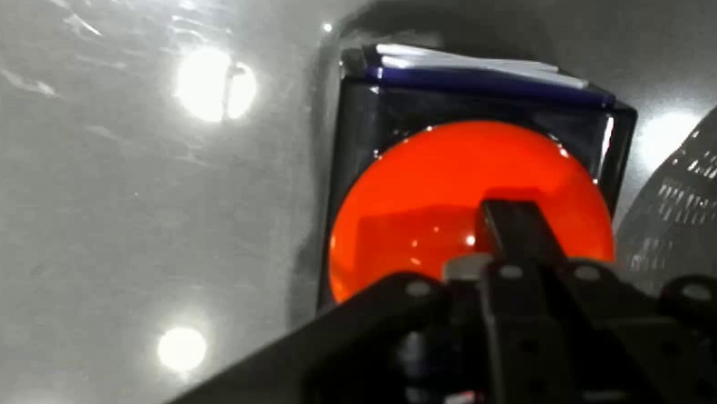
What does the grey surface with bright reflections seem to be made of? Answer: It seems to be made of shiny metal.
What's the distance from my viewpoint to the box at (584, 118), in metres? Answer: ~0.200 meters.
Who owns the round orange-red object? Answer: Can't tell from the photo
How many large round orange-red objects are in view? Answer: Just one
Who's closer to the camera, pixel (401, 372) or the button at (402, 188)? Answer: Pixel (401, 372).
